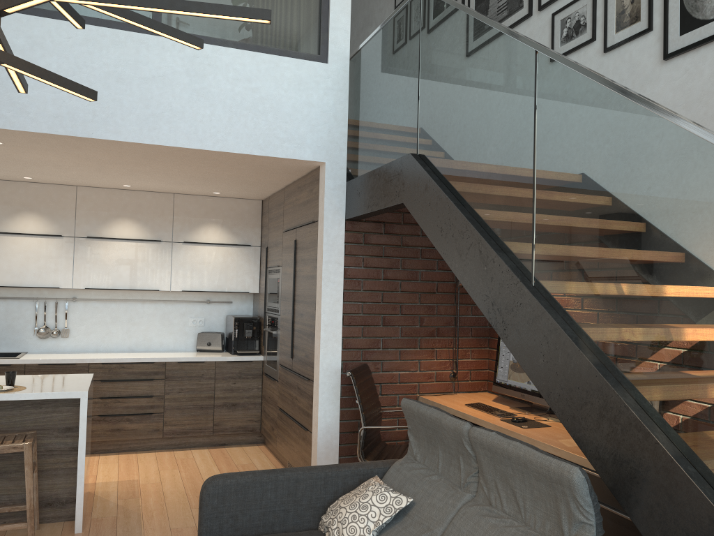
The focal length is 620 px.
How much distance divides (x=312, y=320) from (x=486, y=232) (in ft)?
6.68

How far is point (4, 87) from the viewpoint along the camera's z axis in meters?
3.64

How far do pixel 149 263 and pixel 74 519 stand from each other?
2.56 metres

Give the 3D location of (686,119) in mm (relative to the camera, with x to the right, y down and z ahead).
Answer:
(947, -426, 1778)

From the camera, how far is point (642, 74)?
3439 millimetres

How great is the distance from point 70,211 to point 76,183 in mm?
264

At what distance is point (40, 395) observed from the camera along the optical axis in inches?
145

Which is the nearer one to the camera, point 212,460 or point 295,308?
point 295,308

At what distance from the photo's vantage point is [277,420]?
17.5ft

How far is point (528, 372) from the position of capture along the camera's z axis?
2.36 meters

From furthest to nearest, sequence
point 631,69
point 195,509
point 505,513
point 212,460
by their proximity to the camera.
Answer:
point 212,460, point 195,509, point 631,69, point 505,513

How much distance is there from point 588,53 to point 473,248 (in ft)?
6.22

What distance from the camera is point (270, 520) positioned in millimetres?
2829

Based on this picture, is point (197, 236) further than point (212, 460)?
Yes

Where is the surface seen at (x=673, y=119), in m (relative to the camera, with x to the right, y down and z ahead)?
(0.93, -0.44, 1.82)

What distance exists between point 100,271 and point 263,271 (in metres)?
1.50

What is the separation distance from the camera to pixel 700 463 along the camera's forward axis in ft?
5.57

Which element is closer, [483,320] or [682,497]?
[682,497]

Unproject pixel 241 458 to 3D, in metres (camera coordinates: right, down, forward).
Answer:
(-1.02, 1.68, 5.44)

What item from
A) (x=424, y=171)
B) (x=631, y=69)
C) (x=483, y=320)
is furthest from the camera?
(x=483, y=320)

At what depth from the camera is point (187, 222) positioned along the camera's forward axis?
602 centimetres

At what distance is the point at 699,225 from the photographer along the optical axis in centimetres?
173

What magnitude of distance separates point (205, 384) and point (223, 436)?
1.77ft
